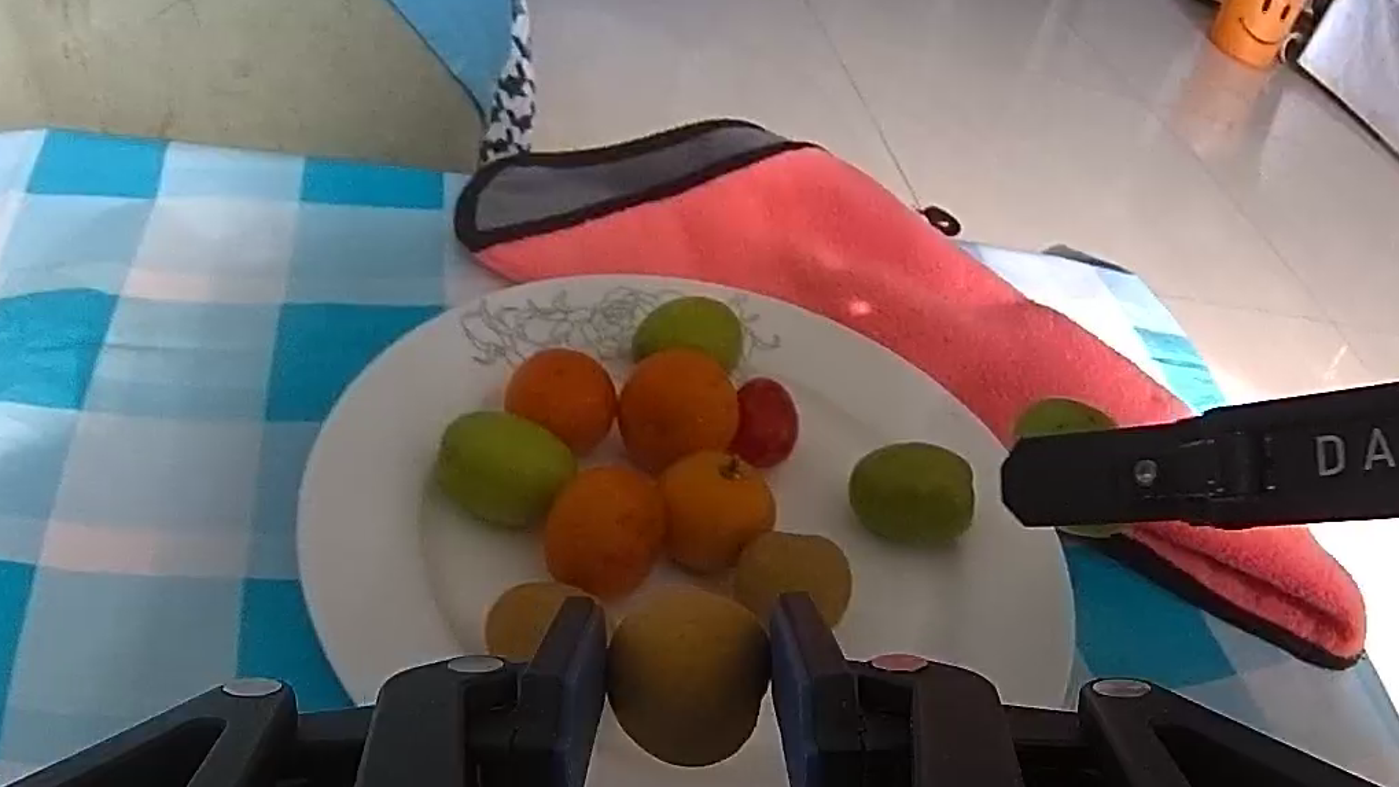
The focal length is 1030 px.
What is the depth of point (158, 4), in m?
0.331
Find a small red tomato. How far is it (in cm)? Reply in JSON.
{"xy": [765, 400], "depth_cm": 29.2}
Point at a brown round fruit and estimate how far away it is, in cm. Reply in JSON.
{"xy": [689, 655], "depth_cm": 13.9}
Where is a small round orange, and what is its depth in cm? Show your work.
Pixel: (559, 388)
Opposite edges: (520, 366), (612, 423)
Size in pixels = √((612 - 520)² + (423 - 366)²) = 108 px
True size ≈ 2.9 cm
Distance from the camera = focal length · true size / size in pixels = 1030 · 2.9 / 108 = 27.7 cm
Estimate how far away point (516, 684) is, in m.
0.109
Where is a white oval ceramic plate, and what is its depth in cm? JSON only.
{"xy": [400, 574], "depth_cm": 23.6}
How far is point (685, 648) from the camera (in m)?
0.140
